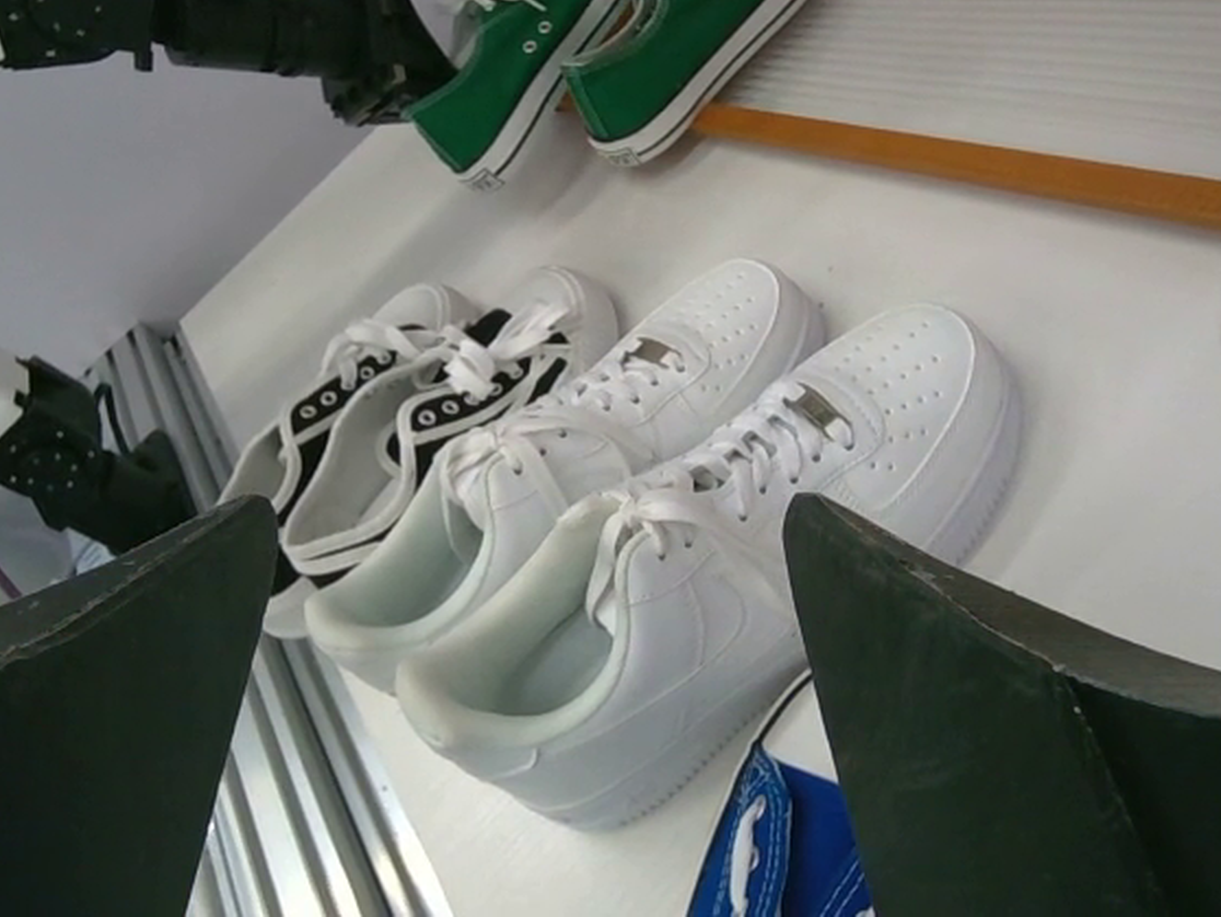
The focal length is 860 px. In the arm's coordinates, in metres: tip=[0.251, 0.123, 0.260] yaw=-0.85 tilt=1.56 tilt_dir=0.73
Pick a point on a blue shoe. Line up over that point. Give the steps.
Blue shoe: pixel (780, 861)
Spot straight below the gripper: (848, 823)
Gap right in the picture ~ -0.016 m
Gap up in the picture ~ -0.019 m
Picture right, in the arm's axes = (cos(yaw), sin(yaw)) = (cos(-0.85), sin(-0.85)) = (0.660, -0.751)
Picture up, in the arm's axes = (-sin(yaw), cos(yaw)) = (0.751, 0.660)
Move = gap right * picture right + gap up * picture up = -0.016 * (0.660, -0.751) + (-0.019) * (0.751, 0.660) = (-0.025, -0.001) m
New position = tip + move = (0.251, 0.123) + (-0.025, -0.001) = (0.226, 0.122) m
Length of the move = sqrt((-0.025)**2 + (-0.001)**2) = 0.025 m
Lined up before the move (within 0.02 m)? 0.025 >= 0.02, so no
